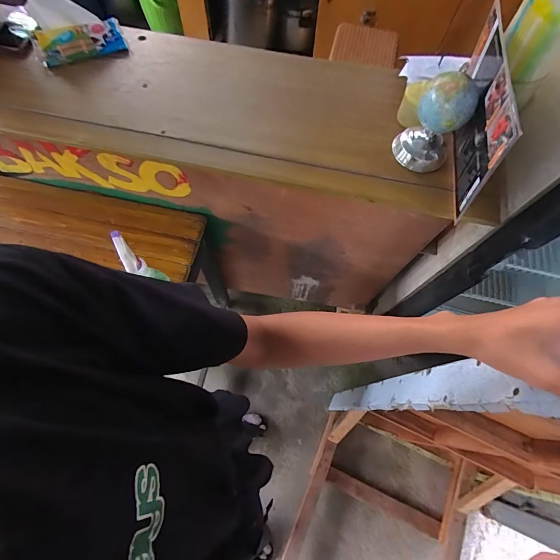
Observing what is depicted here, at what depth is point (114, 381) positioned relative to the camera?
0.25 metres

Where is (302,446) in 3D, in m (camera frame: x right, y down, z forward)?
(0.097, 0.716, 1.417)

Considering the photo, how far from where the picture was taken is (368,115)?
0.76 metres

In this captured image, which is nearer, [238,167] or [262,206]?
[238,167]

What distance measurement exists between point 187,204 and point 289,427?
3.447 ft

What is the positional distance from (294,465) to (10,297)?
56.53 inches

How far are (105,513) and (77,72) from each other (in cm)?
86.5

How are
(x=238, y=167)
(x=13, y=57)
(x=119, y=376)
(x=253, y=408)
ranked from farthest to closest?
(x=253, y=408) → (x=13, y=57) → (x=238, y=167) → (x=119, y=376)

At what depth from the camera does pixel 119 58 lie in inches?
29.91

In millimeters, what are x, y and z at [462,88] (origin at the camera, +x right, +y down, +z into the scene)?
(307, -322, 556)

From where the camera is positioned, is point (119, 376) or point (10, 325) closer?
point (10, 325)

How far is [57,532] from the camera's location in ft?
0.59

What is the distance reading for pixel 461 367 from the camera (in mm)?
523

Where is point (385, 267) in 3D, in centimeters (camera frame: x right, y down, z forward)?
(33.9, -4.1, 106.1)

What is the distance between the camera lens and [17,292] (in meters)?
0.20

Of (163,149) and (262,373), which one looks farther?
(262,373)

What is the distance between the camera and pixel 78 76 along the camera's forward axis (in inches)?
28.57

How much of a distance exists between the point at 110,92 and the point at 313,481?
1.42m

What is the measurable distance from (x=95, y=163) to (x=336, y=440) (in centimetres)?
127.4

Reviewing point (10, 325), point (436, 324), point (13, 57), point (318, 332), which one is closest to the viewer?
point (10, 325)

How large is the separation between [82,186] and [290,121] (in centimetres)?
59.7

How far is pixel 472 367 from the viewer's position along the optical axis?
0.49 m

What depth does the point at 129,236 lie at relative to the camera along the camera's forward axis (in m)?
0.90
